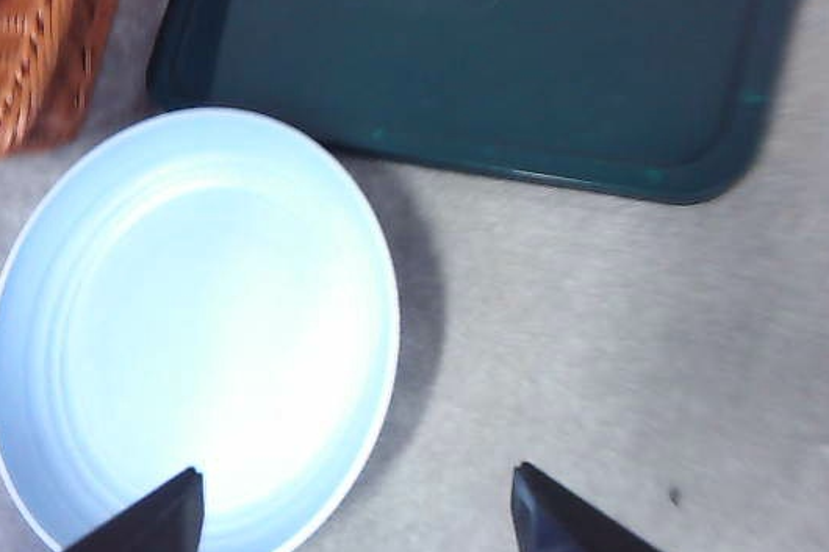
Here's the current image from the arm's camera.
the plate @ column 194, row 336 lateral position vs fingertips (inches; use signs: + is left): +2.9
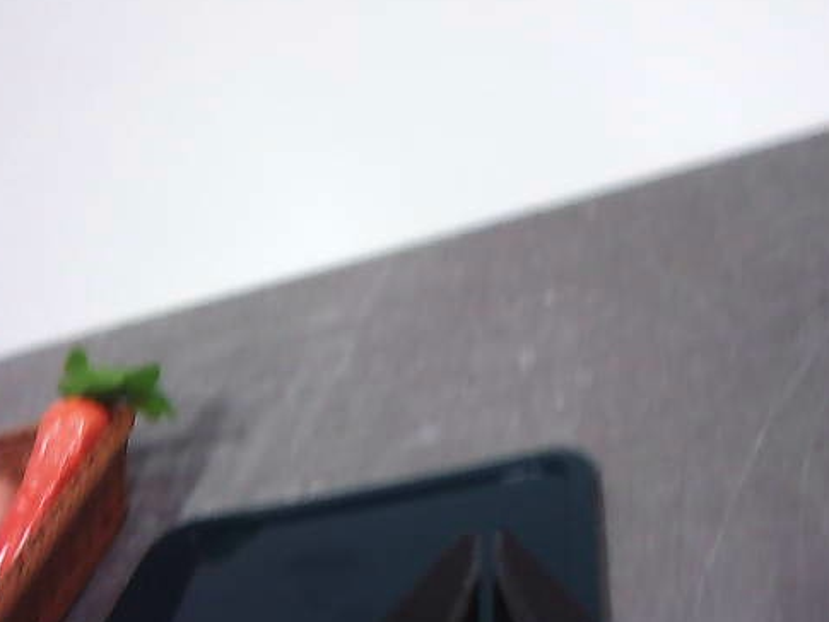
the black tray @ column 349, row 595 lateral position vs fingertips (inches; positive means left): +2.6
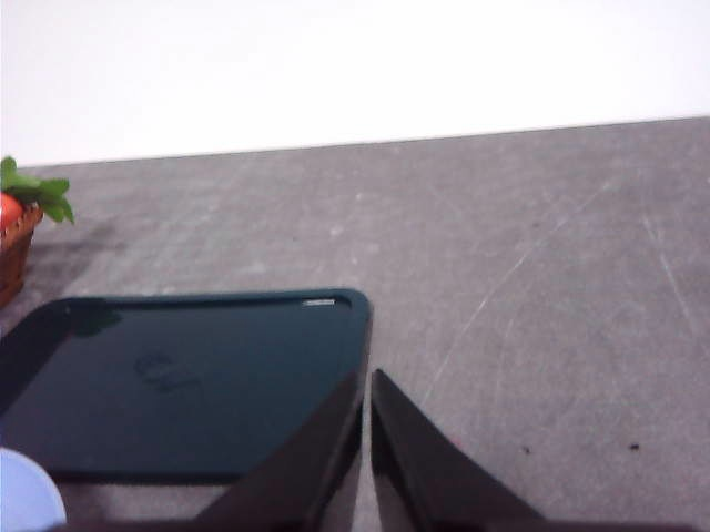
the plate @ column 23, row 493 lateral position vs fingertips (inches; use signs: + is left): +6.7
